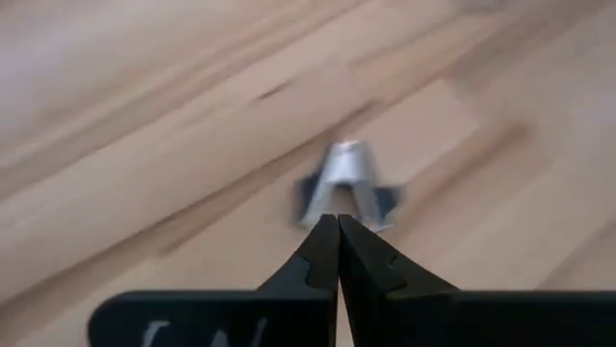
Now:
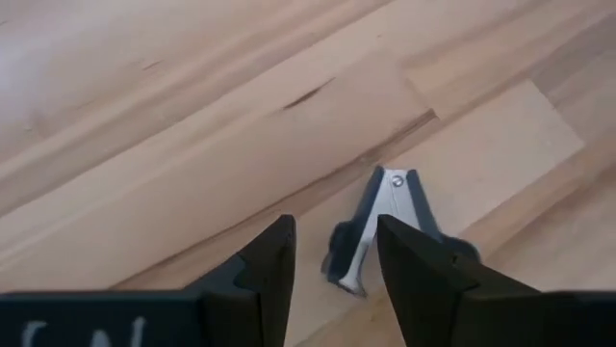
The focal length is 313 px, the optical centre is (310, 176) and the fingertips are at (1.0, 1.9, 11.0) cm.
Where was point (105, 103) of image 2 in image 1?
[103, 99]
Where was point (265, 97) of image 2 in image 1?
[241, 92]
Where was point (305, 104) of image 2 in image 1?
[275, 97]
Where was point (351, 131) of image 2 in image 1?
[311, 116]
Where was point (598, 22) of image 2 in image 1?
[490, 36]
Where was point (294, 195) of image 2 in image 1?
[269, 164]
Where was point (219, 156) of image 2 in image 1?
[206, 138]
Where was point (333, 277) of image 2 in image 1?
[293, 221]
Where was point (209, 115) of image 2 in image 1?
[195, 107]
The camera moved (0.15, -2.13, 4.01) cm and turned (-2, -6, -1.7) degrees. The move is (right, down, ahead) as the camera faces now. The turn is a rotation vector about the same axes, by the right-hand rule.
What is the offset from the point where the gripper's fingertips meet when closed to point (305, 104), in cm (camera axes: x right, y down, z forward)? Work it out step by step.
In image 1: (275, 97)
Lens distortion: small
Corrected for the turn = (275, 97) rotated by (2, 6, 1.7) degrees = (310, 85)
Shift in y = 85 - 104 = -19 px
Pixels from centre = 85 - 176 = -91 px
Depth = (focal length × move down - pixels from centre × move ahead) / shift = (313 × (-2.13) - (-91) × 4.01) / (-19) = (-666.69 - (-364.91)) / (-19) = -301.78 / (-19) = 15.9 cm
Right of the camera = (x - centre x) × depth / focal length = (305 - 310) × 15.9 / 313 = -0.3 cm
Down from the camera = (y - centre y) × depth / focal length = (104 - 176) × 15.9 / 313 = -3.7 cm
From the fingertips = (right, down, depth) - fingertips = (-0.3, -3.7, 15.9) - (1.0, 1.9, 11.0) = (-1.3, -5.6, 4.9) cm
Would closing now pinch that exact spot? no
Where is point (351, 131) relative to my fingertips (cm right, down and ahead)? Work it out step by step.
In image 1: (311, 116)
Lens distortion: small
Corrected for the turn = (311, 116) rotated by (2, 6, 1.7) degrees = (346, 105)
Shift in y = 105 - 131 = -26 px
Pixels from centre = 105 - 176 = -71 px
Depth = (focal length × move down - pixels from centre × move ahead) / shift = (313 × (-2.13) - (-71) × 4.01) / (-26) = (-666.69 - (-284.71)) / (-26) = -381.98 / (-26) = 14.7 cm
Right of the camera = (x - centre x) × depth / focal length = (351 - 310) × 14.7 / 313 = 1.9 cm
Down from the camera = (y - centre y) × depth / focal length = (131 - 176) × 14.7 / 313 = -2.1 cm
From the fingertips = (right, down, depth) - fingertips = (1.9, -2.1, 14.7) - (1.0, 1.9, 11.0) = (0.9, -4.0, 3.7) cm
Would closing now pinch that exact spot? no
